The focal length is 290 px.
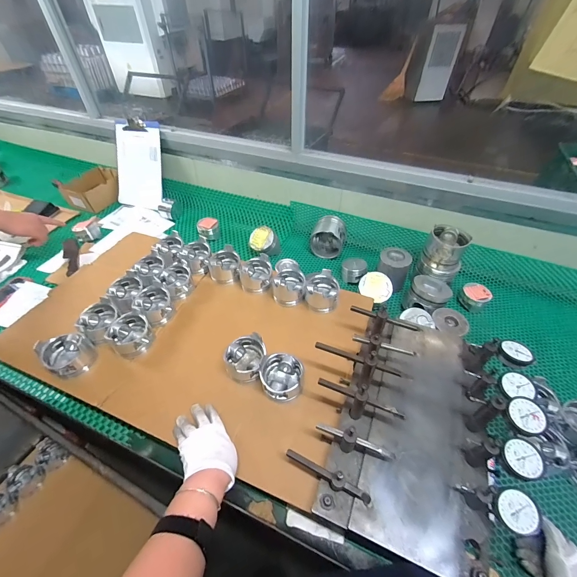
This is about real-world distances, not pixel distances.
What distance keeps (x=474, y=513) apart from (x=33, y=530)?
4.500ft

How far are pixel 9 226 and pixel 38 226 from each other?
91 mm

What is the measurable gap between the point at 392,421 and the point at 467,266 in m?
0.81

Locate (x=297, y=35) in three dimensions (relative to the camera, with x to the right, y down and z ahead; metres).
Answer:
(0.024, -0.682, 0.788)

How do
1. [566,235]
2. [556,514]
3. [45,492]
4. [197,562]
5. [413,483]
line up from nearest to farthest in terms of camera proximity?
[197,562]
[413,483]
[556,514]
[566,235]
[45,492]

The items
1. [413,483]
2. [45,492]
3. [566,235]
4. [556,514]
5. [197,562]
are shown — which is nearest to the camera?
[197,562]

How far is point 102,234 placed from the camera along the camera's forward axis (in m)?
1.17

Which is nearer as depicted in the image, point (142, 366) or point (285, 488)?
point (285, 488)

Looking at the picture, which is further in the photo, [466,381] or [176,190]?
[176,190]

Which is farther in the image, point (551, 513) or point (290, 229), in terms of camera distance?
point (290, 229)

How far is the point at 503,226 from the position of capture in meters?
1.09

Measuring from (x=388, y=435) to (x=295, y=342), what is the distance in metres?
0.30

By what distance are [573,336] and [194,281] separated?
153.2 centimetres

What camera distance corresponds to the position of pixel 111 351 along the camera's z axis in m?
0.70

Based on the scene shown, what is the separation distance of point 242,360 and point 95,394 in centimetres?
31.3

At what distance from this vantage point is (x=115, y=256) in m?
0.98

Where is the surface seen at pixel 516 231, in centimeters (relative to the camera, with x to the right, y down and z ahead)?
(83.5, -21.0, 107.3)

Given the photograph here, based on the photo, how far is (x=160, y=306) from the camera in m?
0.73

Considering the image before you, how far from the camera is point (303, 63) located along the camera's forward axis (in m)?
0.84

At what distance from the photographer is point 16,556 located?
3.150 feet

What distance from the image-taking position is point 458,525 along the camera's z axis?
0.44 meters

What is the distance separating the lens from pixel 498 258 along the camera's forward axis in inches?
43.24

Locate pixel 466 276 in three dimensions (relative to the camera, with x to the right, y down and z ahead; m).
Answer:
(0.674, -0.044, 1.106)
